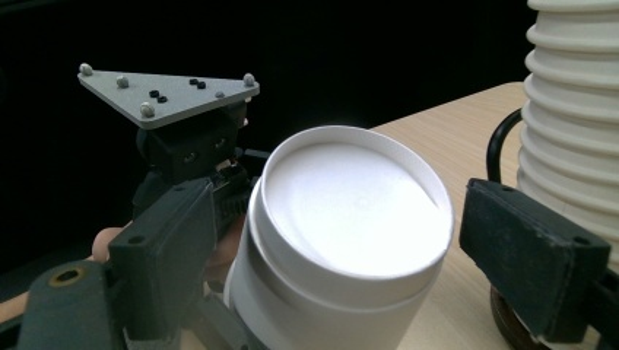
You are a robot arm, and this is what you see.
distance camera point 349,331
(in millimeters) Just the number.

93

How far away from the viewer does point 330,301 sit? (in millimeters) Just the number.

86

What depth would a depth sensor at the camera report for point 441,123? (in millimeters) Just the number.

487

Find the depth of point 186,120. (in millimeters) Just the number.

163

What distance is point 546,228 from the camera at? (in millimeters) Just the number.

68

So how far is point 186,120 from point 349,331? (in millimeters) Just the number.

127

